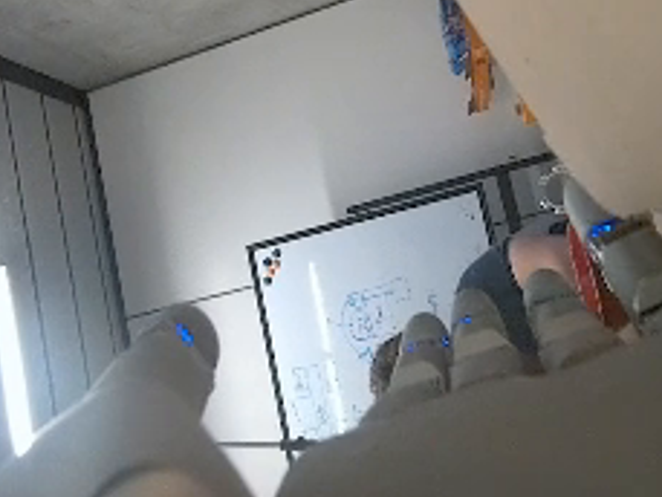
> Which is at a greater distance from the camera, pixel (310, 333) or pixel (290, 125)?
pixel (290, 125)
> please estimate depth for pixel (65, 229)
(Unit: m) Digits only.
2.27
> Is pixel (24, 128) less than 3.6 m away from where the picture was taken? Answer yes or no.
Yes.
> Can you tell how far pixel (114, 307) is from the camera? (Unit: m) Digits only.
2.45
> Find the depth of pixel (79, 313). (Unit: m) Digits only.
2.25
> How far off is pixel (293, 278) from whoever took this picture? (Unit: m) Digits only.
2.09
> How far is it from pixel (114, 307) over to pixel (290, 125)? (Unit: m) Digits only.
0.93
